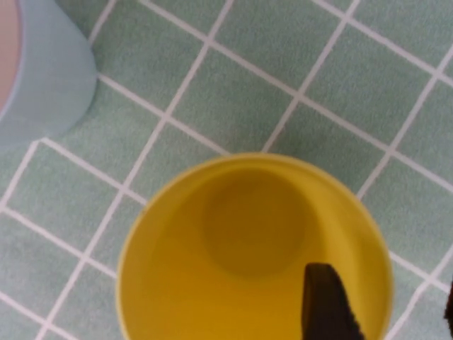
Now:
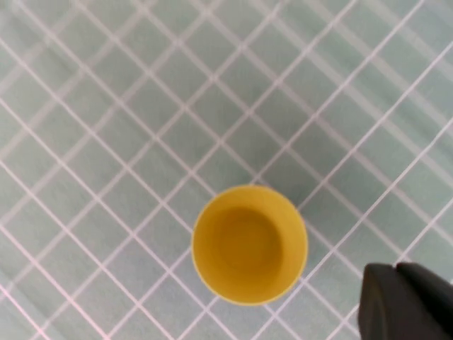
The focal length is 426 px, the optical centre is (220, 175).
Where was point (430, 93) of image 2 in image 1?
out of view
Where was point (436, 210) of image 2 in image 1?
out of view
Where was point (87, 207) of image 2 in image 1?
out of view
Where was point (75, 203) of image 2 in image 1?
out of view
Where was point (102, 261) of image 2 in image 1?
out of view
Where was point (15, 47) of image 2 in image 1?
out of view
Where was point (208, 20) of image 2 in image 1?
out of view
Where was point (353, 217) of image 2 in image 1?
[213, 0]
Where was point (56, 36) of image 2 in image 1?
out of view
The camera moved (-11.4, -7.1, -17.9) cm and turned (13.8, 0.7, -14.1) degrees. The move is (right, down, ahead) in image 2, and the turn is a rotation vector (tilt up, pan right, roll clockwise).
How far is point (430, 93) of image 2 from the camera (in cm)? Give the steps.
Match in image 1: out of view, so can't triangulate
Depth ≈ 40.8 cm
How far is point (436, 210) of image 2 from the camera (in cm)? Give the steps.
Match in image 1: out of view, so can't triangulate
Depth ≈ 39.7 cm
